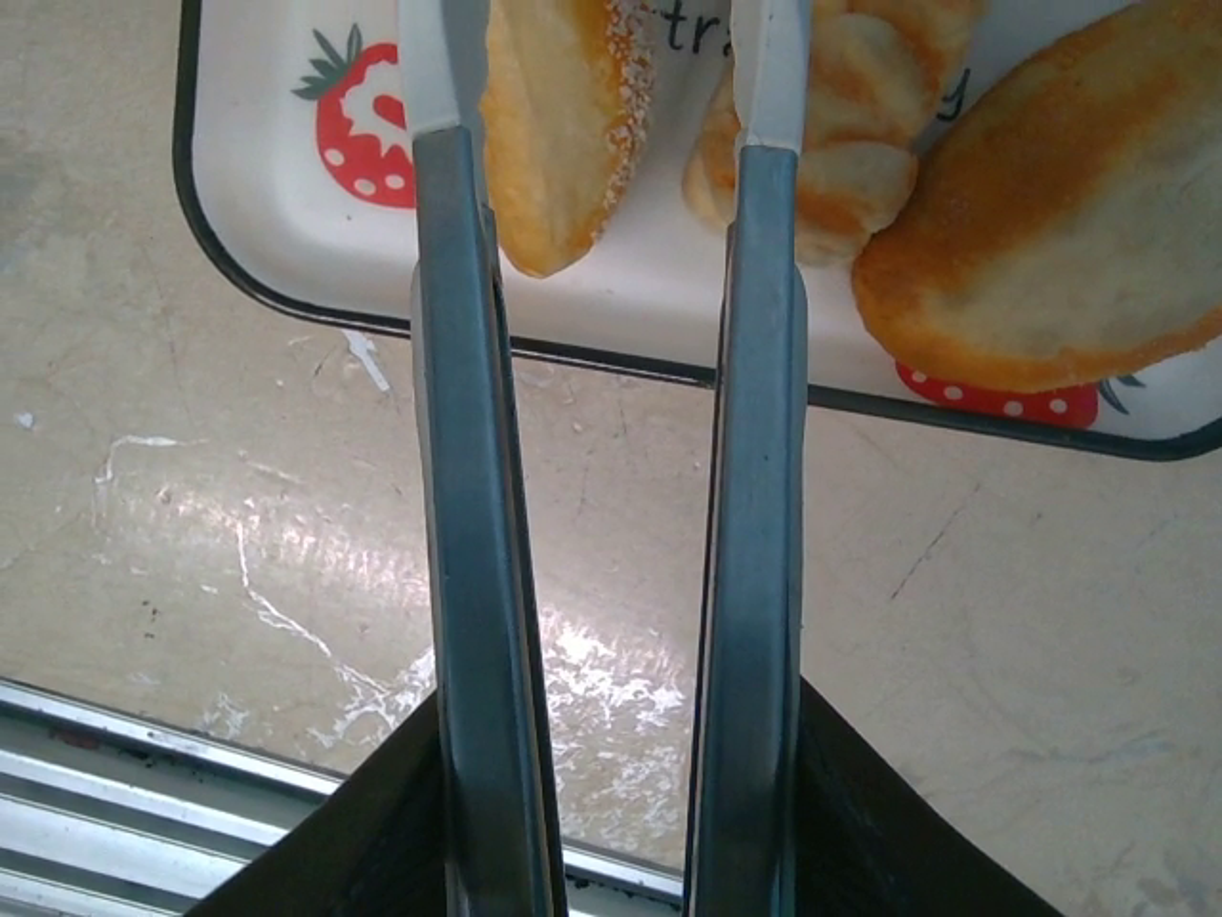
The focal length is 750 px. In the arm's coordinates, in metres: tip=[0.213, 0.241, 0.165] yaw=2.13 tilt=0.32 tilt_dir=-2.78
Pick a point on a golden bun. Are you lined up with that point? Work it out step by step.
Golden bun: pixel (1051, 230)
Going straight down, the gripper lands at: (594, 469)
Gap right in the picture ≈ 0.117 m
Gap up in the picture ≈ 0.071 m
Picture right, in the arm's axes = (cos(yaw), sin(yaw)) = (cos(2.13), sin(2.13)) = (-0.531, 0.848)
Picture up, in the arm's axes = (-sin(yaw), cos(yaw)) = (-0.848, -0.531)
Move = gap right × picture right + gap up × picture up = 0.117 × (-0.531, 0.848) + 0.071 × (-0.848, -0.531) = (-0.122, 0.062) m
Target = tip + move = (0.213, 0.241) + (-0.122, 0.062) = (0.091, 0.303) m
Length of the move = √((-0.122)² + 0.062²) = 0.137 m
Lined up (within 0.02 m)? 0.137 ≥ 0.02, so no
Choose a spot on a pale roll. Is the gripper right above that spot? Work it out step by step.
Pale roll: pixel (860, 153)
Going straight down, the gripper lands at: (594, 469)
Gap right in the picture ≈ 0.070 m
Gap up in the picture ≈ 0.092 m
Picture right, in the arm's axes = (cos(yaw), sin(yaw)) = (cos(2.13), sin(2.13)) = (-0.531, 0.848)
Picture up, in the arm's axes = (-sin(yaw), cos(yaw)) = (-0.848, -0.531)
Move = gap right × picture right + gap up × picture up = 0.070 × (-0.531, 0.848) + 0.092 × (-0.848, -0.531) = (-0.115, 0.011) m
Target = tip + move = (0.213, 0.241) + (-0.115, 0.011) = (0.098, 0.252) m
Length of the move = √((-0.115)² + 0.011²) = 0.116 m
Lined up (within 0.02 m)? 0.116 ≥ 0.02, so no
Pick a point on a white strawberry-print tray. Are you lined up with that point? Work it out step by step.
White strawberry-print tray: pixel (249, 211)
Going straight down, the gripper lands at: (594, 469)
Gap right in the picture ≈ -0.103 m
Gap up in the picture ≈ 0.084 m
Picture right, in the arm's axes = (cos(yaw), sin(yaw)) = (cos(2.13), sin(2.13)) = (-0.531, 0.848)
Picture up, in the arm's axes = (-sin(yaw), cos(yaw)) = (-0.848, -0.531)
Move = gap right × picture right + gap up × picture up = -0.103 × (-0.531, 0.848) + 0.084 × (-0.848, -0.531) = (-0.017, -0.132) m
Target = tip + move = (0.213, 0.241) + (-0.017, -0.132) = (0.196, 0.109) m
Length of the move = √((-0.017)² + (-0.132)²) = 0.133 m
Lined up (within 0.02 m)? 0.133 ≥ 0.02, so no
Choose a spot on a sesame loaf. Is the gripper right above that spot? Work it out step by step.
Sesame loaf: pixel (564, 115)
Going straight down, the gripper lands at: (594, 469)
Gap right in the picture ≈ -0.007 m
Gap up in the picture ≈ 0.099 m
Picture right, in the arm's axes = (cos(yaw), sin(yaw)) = (cos(2.13), sin(2.13)) = (-0.531, 0.848)
Picture up, in the arm's axes = (-sin(yaw), cos(yaw)) = (-0.848, -0.531)
Move = gap right × picture right + gap up × picture up = -0.007 × (-0.531, 0.848) + 0.099 × (-0.848, -0.531) = (-0.080, -0.059) m
Target = tip + move = (0.213, 0.241) + (-0.080, -0.059) = (0.133, 0.182) m
Length of the move = √((-0.080)² + (-0.059)²) = 0.099 m
Lined up (within 0.02 m)? 0.099 ≥ 0.02, so no
